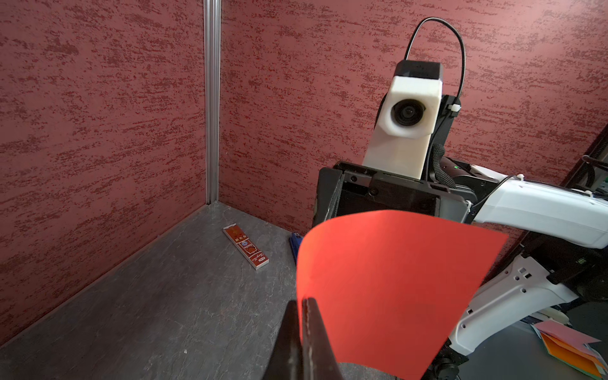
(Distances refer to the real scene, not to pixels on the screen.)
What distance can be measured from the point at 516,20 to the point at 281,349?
28.36 inches

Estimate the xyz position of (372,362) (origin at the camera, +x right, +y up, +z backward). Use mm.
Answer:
(44, -100, -131)

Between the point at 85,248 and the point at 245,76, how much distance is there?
59.4cm

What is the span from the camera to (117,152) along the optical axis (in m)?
0.495

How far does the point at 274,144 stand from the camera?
2.396 ft

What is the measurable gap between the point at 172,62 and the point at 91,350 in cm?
62.0

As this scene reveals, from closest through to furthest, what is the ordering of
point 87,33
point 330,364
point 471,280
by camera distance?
point 330,364 < point 471,280 < point 87,33

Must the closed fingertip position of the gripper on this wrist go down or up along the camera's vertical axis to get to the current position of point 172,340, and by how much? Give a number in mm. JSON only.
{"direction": "down", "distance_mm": 245}

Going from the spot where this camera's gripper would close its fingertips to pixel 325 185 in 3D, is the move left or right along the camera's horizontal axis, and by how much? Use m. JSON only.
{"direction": "right", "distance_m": 0.020}

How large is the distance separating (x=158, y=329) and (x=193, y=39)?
2.265 feet

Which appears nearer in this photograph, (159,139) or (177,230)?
(159,139)

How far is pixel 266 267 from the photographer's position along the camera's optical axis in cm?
64.6

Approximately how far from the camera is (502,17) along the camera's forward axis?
0.462 meters

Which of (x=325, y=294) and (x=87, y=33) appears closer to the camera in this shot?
(x=325, y=294)

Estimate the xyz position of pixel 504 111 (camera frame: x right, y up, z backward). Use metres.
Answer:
(0.493, 0.175, -0.517)

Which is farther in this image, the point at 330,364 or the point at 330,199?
the point at 330,199

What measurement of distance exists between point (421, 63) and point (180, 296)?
2.052 feet

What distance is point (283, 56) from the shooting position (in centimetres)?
62.2

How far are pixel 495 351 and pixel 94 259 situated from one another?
3.430 feet

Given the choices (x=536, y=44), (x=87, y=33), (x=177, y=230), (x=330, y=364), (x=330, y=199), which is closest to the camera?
(x=330, y=364)

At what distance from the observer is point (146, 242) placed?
650 mm

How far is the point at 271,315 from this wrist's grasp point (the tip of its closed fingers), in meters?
0.502

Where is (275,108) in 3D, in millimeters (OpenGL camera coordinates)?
(-85, 239, -686)

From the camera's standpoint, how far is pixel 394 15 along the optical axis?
51.5 cm

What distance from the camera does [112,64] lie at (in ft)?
1.430

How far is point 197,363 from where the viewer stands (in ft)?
1.370

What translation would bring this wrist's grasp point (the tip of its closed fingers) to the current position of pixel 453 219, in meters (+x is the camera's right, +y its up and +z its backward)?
(0.108, 0.029, -0.056)
